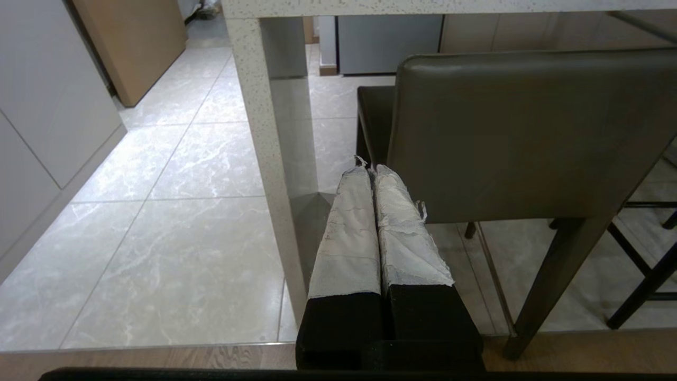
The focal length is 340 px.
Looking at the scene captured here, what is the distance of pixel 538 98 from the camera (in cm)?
39.8

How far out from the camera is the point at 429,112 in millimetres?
404

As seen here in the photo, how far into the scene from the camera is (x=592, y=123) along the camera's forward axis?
1.391ft

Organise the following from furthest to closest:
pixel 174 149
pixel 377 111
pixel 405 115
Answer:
pixel 174 149 > pixel 377 111 > pixel 405 115

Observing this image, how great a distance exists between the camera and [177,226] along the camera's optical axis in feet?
4.181

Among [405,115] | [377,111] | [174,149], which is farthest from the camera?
[174,149]

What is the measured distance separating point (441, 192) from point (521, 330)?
0.534 m

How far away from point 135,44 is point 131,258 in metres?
1.484

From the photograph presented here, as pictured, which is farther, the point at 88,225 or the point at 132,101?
the point at 132,101

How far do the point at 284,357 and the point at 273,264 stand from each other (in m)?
0.310

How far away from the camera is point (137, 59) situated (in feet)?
6.711

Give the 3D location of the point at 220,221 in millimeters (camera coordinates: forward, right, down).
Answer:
(1288, -439, 104)

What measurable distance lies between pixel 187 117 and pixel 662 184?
2238mm

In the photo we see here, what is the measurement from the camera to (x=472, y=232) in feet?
3.910

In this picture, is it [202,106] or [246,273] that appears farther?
[202,106]

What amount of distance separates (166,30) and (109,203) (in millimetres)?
1603

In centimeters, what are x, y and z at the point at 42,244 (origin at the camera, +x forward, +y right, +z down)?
(122.9, -106.6, 18.3)

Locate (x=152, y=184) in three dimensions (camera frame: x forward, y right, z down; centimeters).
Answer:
(145.7, -78.8, -3.7)

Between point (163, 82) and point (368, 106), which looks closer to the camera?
point (368, 106)

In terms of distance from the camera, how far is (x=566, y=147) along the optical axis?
44.8 centimetres

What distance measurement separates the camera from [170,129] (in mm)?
1786

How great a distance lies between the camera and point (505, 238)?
1.197 meters

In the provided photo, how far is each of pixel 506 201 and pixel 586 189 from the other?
4.63 inches
